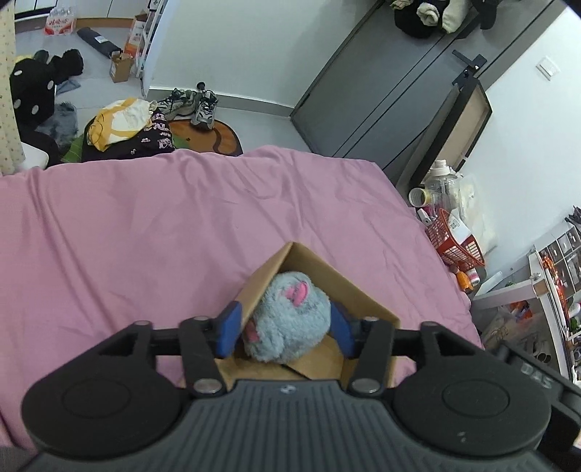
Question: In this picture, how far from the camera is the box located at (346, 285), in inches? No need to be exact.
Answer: 11 inches

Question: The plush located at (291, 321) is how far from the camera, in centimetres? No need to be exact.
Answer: 24 centimetres

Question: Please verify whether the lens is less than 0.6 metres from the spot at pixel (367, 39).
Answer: No

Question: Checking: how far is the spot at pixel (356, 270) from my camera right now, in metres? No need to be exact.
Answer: 0.43 metres

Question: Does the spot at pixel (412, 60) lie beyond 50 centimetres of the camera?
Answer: Yes

